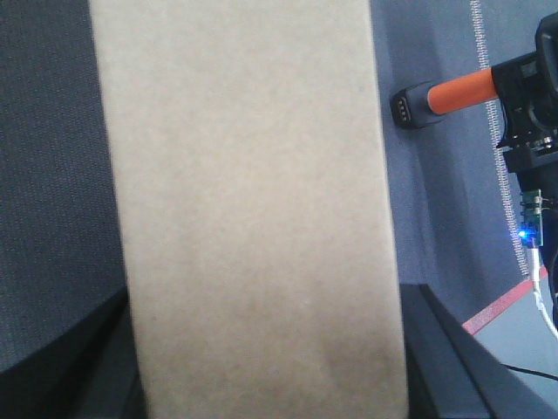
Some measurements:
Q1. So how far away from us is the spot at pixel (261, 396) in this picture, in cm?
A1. Around 7.7cm.

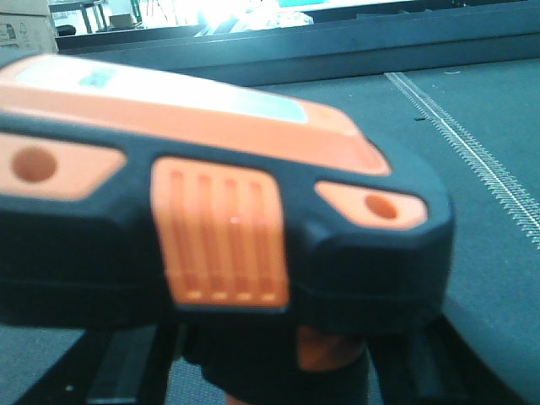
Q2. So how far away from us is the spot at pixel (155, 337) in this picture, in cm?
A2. Around 8.7cm.

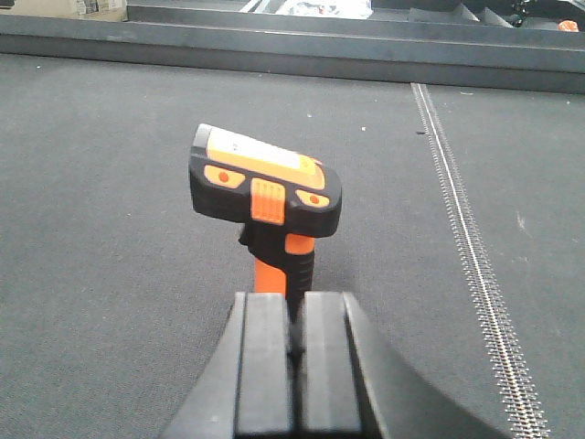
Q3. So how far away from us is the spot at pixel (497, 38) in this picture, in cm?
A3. Around 103.8cm.

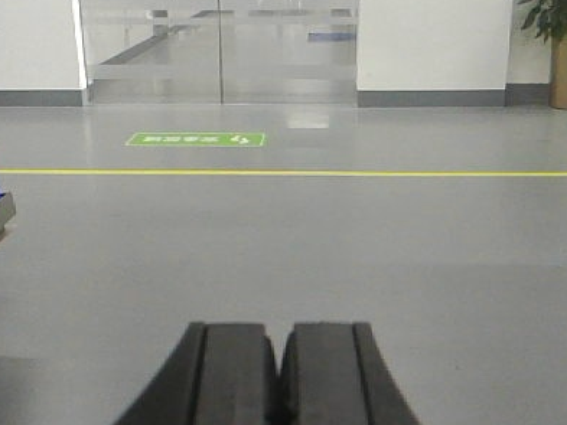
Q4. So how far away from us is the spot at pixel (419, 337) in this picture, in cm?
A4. Around 190.3cm.

